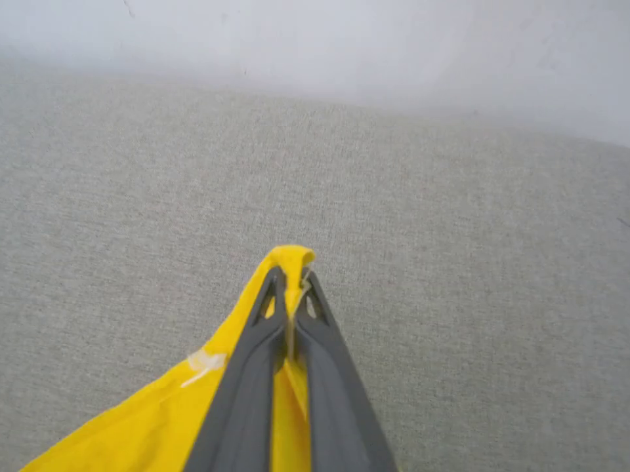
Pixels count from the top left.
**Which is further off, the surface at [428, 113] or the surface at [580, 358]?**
surface at [428, 113]

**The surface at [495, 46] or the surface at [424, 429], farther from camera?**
surface at [495, 46]

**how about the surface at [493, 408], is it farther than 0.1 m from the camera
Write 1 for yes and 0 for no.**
1

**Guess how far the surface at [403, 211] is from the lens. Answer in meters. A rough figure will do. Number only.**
0.22

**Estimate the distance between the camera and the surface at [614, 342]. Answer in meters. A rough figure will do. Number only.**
0.19

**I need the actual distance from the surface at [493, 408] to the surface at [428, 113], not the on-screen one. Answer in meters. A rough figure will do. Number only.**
0.33

